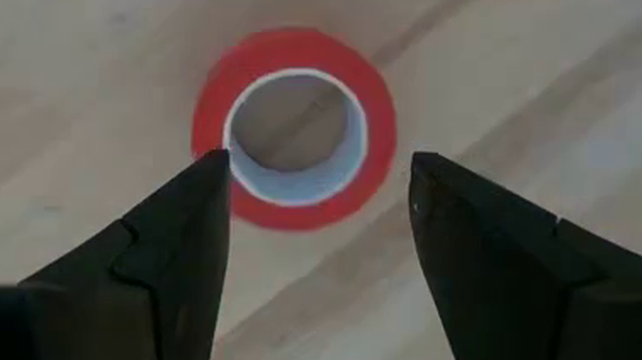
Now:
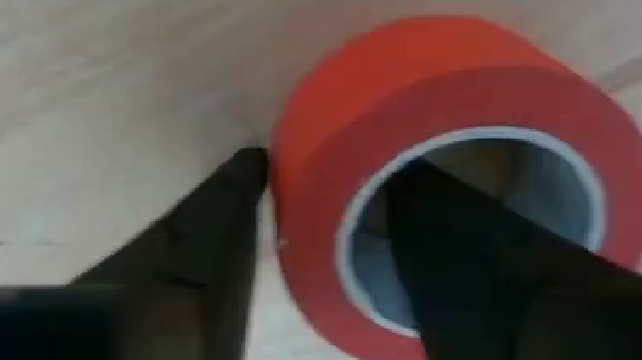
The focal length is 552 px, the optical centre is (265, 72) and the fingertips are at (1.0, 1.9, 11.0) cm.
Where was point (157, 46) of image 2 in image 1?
[133, 65]
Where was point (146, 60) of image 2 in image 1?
[129, 73]
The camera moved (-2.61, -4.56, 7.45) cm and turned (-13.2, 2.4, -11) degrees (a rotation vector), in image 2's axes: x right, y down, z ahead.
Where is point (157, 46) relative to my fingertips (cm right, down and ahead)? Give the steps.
Match in image 1: (133, 65)
Lens distortion: small
Without the rotation = (133, 65) rotated by (13.2, -2.4, 11) degrees = (120, -94)
Disparity in y = -94 − 46 = -140 px
Pixels from centre = -94 − 72 = -166 px
Depth = (focal length × move down − pixels from centre × move ahead) ÷ disparity = (552 × (-4.56) − (-166) × 7.45) ÷ (-140) = (-2517.12 − (-1236.7)) ÷ (-140) = -1280.42 ÷ (-140) = 9.1 cm
Right of the camera = (x − centre x) × depth ÷ focal length = (157 − 265) × 9.1 ÷ 552 = -1.8 cm
Down from the camera = (y − centre y) × depth ÷ focal length = (46 − 72) × 9.1 ÷ 552 = -0.4 cm
From the fingertips = (right, down, depth) − fingertips = (-1.8, -0.4, 9.1) − (1.0, 1.9, 11.0) = (-2.8, -2.3, -1.9) cm
Between the fingers? no
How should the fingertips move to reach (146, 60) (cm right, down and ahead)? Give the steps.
Match in image 1: (129, 73)
Lens distortion: small
Without the rotation = (129, 73) rotated by (13.2, -2.4, 11) degrees = (114, -86)
Disparity in y = -86 − 60 = -146 px
Pixels from centre = -86 − 72 = -158 px
Depth = (focal length × move down − pixels from centre × move ahead) ÷ disparity = (552 × (-4.56) − (-158) × 7.45) ÷ (-146) = (-2517.12 − (-1177.1)) ÷ (-146) = -1340.02 ÷ (-146) = 9.2 cm
Right of the camera = (x − centre x) × depth ÷ focal length = (146 − 265) × 9.2 ÷ 552 = -2.0 cm
Down from the camera = (y − centre y) × depth ÷ focal length = (60 − 72) × 9.2 ÷ 552 = -0.2 cm
From the fingertips = (right, down, depth) − fingertips = (-2.0, -0.2, 9.2) − (1.0, 1.9, 11.0) = (-3.0, -2.1, -1.8) cm
Between the fingers? no
